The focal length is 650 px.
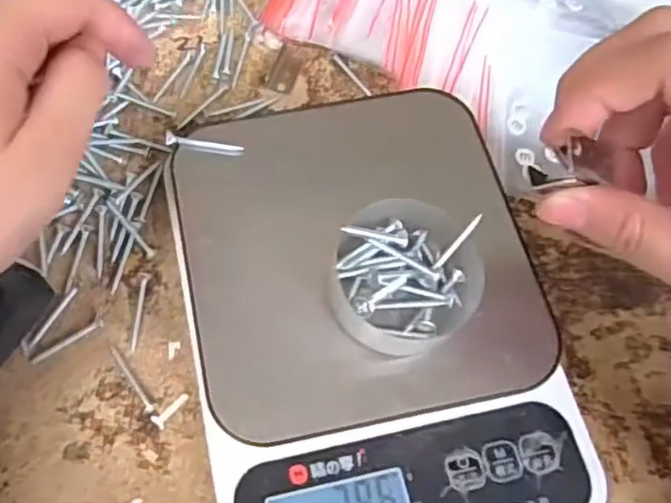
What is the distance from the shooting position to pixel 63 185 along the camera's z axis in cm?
19.1

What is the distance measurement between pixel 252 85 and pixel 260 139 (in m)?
0.063

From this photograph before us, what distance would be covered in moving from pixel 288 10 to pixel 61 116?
0.186 metres

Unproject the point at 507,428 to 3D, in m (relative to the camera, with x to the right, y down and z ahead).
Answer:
(0.066, 0.068, 0.268)

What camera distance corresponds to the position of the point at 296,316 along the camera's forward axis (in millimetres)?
262

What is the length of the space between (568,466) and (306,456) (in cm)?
10.1

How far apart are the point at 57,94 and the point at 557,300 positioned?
0.233 metres

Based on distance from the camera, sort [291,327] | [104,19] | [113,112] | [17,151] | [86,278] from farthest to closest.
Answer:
[113,112] > [86,278] > [291,327] > [104,19] > [17,151]

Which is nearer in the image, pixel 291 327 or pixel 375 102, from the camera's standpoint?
pixel 291 327

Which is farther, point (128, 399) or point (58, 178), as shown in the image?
point (128, 399)

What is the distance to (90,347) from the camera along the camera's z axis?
0.905 feet

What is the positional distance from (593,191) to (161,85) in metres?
0.223

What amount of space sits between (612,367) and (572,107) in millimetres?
157

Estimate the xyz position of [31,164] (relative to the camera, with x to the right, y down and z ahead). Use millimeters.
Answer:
(-88, -25, 178)

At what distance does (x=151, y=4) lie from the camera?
340 millimetres

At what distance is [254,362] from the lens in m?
0.252

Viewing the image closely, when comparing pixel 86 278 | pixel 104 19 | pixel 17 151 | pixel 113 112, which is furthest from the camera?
pixel 113 112

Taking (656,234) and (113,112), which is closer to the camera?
(656,234)

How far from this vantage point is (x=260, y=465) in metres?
0.252

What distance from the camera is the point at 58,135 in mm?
185

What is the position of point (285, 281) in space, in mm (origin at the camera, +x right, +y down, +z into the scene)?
(-22, 12, 266)

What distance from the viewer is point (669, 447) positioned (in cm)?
29.4

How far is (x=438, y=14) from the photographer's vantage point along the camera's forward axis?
1.115 ft
